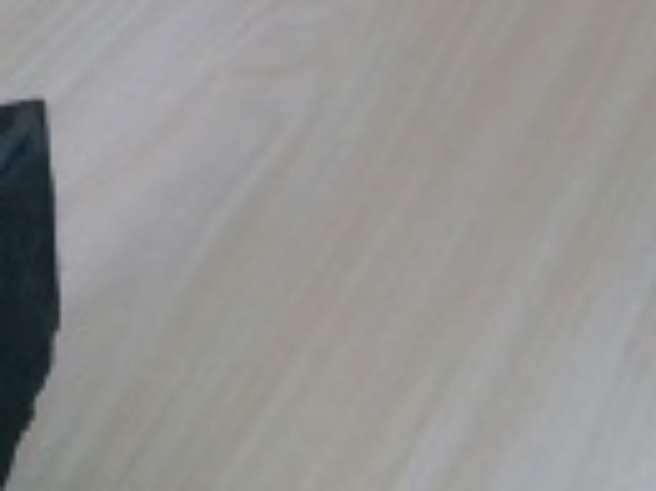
### distance camera pixel (x=478, y=278)
(in mm)
336 mm

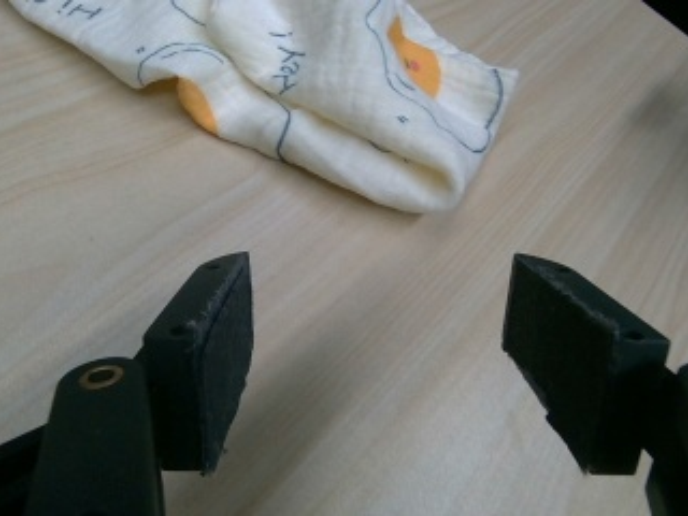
### distance camera pixel (x=398, y=336)
(in mm)
163 mm

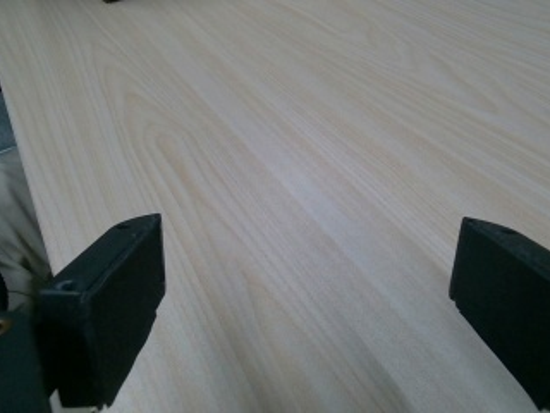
### distance camera pixel (x=7, y=102)
(in mm)
237 mm

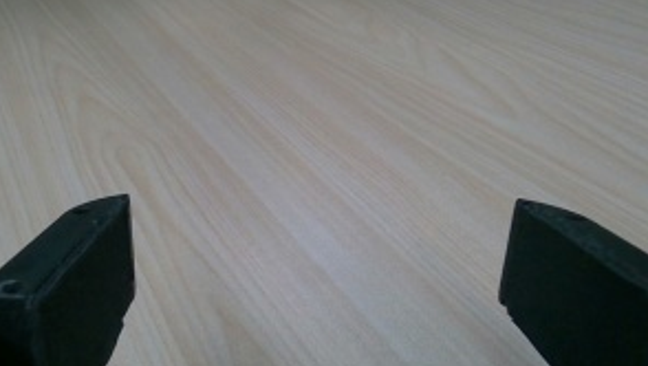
### distance camera pixel (x=142, y=243)
(in mm)
179 mm

